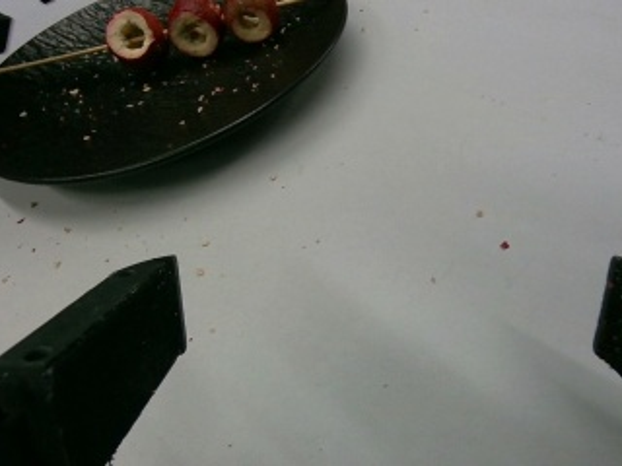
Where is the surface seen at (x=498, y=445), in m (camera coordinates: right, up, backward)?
(0.046, -0.053, -0.100)

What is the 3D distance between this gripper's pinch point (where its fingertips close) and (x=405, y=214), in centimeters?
4.5

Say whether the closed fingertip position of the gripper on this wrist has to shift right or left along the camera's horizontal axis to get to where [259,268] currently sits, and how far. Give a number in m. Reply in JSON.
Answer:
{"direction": "left", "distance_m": 0.037}

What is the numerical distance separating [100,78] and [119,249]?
0.133 m

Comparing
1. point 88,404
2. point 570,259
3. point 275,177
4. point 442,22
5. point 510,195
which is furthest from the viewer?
point 442,22

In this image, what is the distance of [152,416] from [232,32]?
0.636ft

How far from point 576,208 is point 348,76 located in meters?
0.128

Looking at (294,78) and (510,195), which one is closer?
(510,195)

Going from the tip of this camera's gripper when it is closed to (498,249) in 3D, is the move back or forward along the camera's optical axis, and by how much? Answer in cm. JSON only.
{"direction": "forward", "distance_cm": 2.2}

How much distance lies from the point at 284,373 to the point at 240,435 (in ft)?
0.066

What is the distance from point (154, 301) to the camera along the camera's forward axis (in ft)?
0.272

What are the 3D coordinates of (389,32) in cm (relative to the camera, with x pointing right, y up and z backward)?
(4.4, 11.3, -23.3)

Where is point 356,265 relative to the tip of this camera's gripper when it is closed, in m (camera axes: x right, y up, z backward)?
(-0.003, -0.005, -0.032)

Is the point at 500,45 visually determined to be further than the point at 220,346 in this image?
Yes

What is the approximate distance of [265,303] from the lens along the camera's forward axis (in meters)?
0.143

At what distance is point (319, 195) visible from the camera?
0.169 metres

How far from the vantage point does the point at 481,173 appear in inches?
6.07

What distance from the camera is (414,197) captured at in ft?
0.510

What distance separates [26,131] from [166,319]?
19.2cm

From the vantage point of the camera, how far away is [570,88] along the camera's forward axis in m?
0.171

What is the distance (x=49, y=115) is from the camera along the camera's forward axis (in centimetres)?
23.6

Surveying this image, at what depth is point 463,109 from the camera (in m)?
0.179

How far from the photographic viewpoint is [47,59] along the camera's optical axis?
26.8 centimetres

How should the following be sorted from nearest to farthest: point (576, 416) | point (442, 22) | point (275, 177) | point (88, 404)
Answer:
point (88, 404), point (576, 416), point (275, 177), point (442, 22)

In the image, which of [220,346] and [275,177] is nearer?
[220,346]

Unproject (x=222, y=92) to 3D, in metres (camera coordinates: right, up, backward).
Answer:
(-0.043, 0.070, -0.214)
